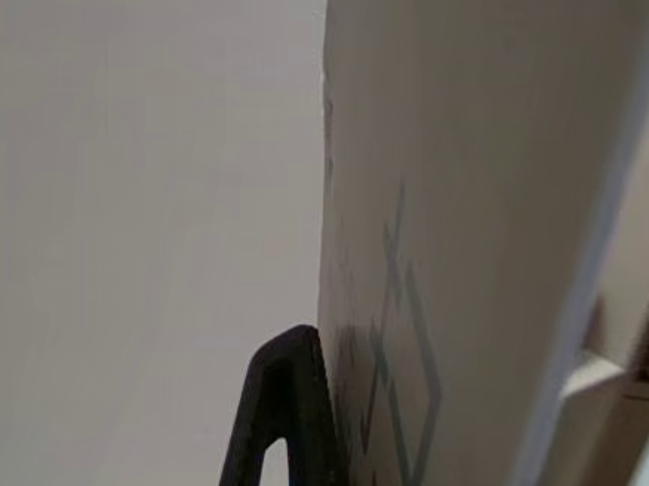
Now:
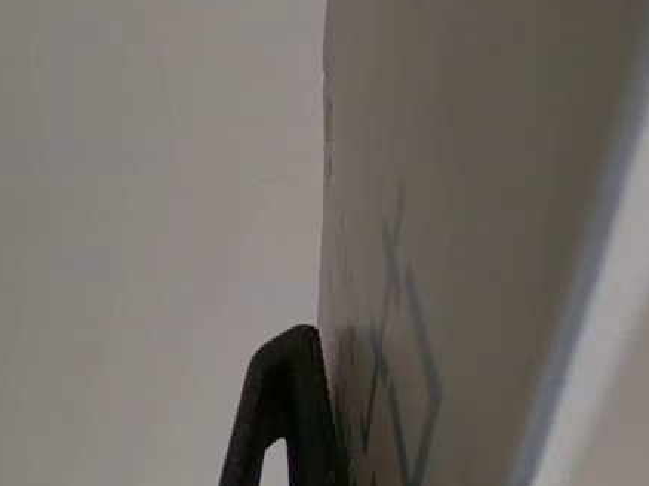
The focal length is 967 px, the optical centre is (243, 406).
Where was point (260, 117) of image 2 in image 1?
[31, 180]
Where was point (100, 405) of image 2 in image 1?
out of view
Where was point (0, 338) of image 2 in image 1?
out of view
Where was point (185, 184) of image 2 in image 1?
out of view
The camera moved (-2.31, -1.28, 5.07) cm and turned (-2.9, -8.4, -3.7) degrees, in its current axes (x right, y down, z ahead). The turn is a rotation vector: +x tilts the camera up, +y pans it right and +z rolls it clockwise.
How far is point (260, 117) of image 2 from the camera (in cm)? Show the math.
In image 1: (31, 180)
Lens distortion: small
Without the rotation = (31, 180) rotated by (2.9, 8.4, 3.7) degrees = (190, 124)
Disparity in x = 190 − 260 = -70 px
Pixels from centre = 190 − 243 = -53 px
Depth = (focal length × move right − pixels from centre × move ahead) ÷ disparity = (967 × (-2.31) − (-53) × 5.07) ÷ (-70) = (-2233.77 − (-268.71)) ÷ (-70) = -1965.06 ÷ (-70) = 28.1 cm
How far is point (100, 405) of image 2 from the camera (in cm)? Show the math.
In image 1: out of view, so can't triangulate
Depth ≈ 31.7 cm
